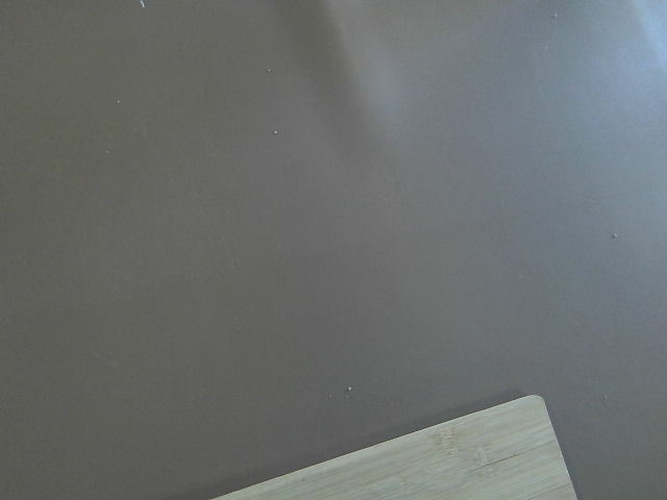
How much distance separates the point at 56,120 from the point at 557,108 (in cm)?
43.7

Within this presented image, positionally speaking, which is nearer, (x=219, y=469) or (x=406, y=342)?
(x=219, y=469)

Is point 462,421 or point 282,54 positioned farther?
point 282,54

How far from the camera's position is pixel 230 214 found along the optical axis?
14.75 inches

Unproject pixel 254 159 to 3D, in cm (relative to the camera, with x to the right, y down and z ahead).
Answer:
(-6.4, -7.5, 39.0)

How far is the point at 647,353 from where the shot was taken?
1.363ft

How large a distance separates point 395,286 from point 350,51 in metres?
0.216

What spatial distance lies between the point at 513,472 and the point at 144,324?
285 millimetres

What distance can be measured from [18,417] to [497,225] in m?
0.384

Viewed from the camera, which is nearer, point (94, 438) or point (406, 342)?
point (94, 438)

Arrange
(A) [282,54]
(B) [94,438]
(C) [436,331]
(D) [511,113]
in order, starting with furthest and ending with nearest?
(D) [511,113] > (A) [282,54] > (C) [436,331] > (B) [94,438]

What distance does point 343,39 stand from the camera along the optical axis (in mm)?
437

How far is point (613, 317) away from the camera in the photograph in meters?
0.418

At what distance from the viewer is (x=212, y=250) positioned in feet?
1.196

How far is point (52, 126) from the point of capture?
36.5cm

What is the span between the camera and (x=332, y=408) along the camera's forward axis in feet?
1.155

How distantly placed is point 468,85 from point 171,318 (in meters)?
0.332

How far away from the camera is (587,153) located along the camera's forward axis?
45.9cm

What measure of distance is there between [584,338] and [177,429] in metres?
0.329

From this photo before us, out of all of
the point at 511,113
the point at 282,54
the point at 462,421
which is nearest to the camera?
the point at 462,421

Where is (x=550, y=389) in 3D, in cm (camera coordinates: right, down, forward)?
(17.4, 11.0, 38.9)

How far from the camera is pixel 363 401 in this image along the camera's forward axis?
35.8 centimetres

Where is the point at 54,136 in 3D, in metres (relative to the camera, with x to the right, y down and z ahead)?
(-0.210, -0.087, 0.363)
